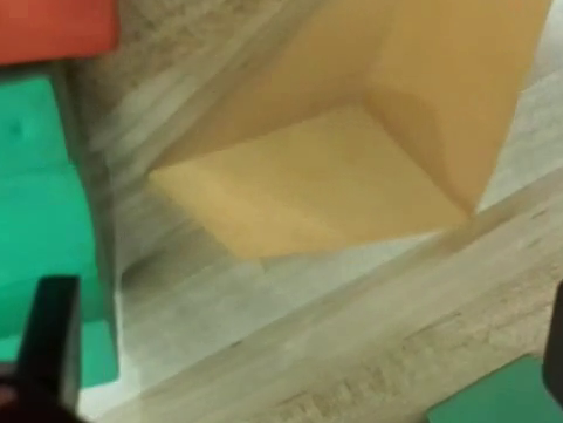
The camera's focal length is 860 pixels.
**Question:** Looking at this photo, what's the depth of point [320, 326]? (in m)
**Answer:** I'd say 0.247m.

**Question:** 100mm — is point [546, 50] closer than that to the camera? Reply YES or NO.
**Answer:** NO

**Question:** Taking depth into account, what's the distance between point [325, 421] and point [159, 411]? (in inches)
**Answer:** 2.0in or so.

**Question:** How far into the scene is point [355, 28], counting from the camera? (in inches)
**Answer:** That's 7.2in.

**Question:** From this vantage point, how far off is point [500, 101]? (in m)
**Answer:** Looks like 0.189m.

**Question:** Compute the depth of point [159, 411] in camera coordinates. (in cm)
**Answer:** I'd say 24.8cm.

